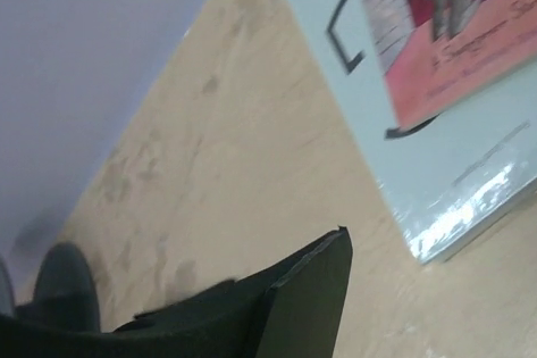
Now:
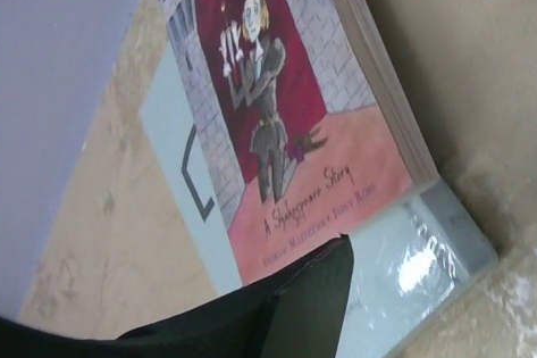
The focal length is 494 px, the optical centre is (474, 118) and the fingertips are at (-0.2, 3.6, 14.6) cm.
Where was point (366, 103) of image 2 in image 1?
out of view
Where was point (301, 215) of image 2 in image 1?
[479, 46]
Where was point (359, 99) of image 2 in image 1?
out of view
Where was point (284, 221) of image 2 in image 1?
[457, 54]
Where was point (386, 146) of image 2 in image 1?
out of view
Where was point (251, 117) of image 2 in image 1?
out of view
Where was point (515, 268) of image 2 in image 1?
out of view
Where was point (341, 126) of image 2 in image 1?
out of view
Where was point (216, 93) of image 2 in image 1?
out of view
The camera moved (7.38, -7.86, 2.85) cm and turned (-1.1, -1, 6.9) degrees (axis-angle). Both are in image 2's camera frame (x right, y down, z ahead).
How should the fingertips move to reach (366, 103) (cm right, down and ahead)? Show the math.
Match in image 1: out of view, so can't triangulate
Estimated depth ≈ 17.4 cm
Right of the camera = (x − centre x) × depth / focal length = (366 − 474) × 17.4 / 494 = -3.8 cm
Down from the camera = (y − centre y) × depth / focal length = (103 − 118) × 17.4 / 494 = -0.5 cm
Offset = (right, down, depth) − fingertips = (-3.8, -0.5, 17.4) − (-0.2, 3.6, 14.6) = (-3.6, -4.1, 2.8) cm
Between the fingers? no
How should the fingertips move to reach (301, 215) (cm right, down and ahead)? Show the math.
Match in image 1: (479, 46)
Lens distortion: small
Without the rotation = (479, 46) rotated by (1.1, 1, -6.9) degrees = (478, 36)
Disparity in y = 36 − 215 = -179 px
Pixels from centre = 36 − 118 = -82 px
Depth = (focal length × move down − pixels from centre × move ahead) / disparity = (494 × (-7.86) − (-82) × 2.85) / (-179) = (-3882.84 − (-233.7)) / (-179) = -3649.14 / (-179) = 20.4 cm
Right of the camera = (x − centre x) × depth / focal length = (301 − 474) × 20.4 / 494 = -7.1 cm
Down from the camera = (y − centre y) × depth / focal length = (215 − 118) × 20.4 / 494 = 4.0 cm
Offset = (right, down, depth) − fingertips = (-7.1, 4.0, 20.4) − (-0.2, 3.6, 14.6) = (-6.9, 0.4, 5.8) cm
Between the fingers? no
